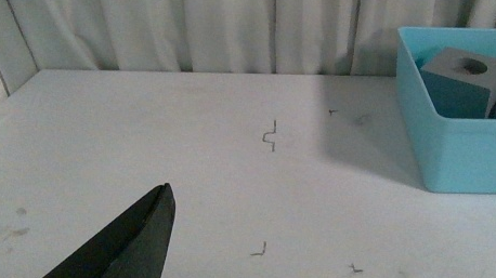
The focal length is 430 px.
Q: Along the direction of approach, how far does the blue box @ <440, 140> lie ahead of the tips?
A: I'd say 275 millimetres.
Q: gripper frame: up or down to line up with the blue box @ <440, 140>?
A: Shift down.
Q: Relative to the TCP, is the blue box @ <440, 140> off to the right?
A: yes
